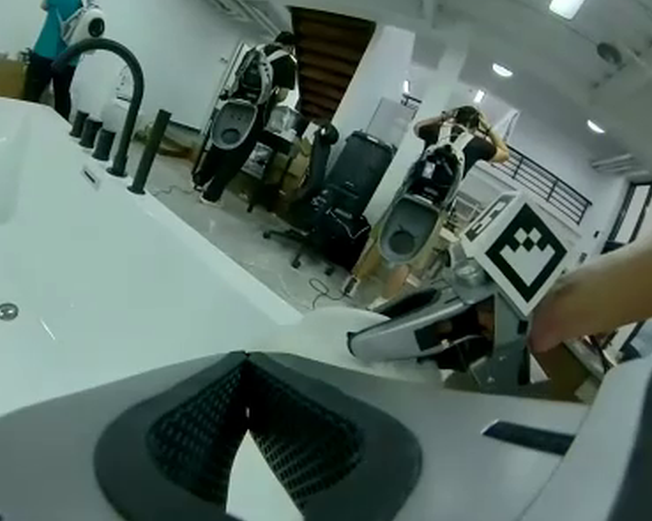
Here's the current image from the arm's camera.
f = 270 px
<question>If you stretched a string from the small round metal drain at <4, 308> straight to the spot at pixel <391, 124>, how long would it be in centimeters? No need to be exact.</question>
<answer>About 458 cm.</answer>
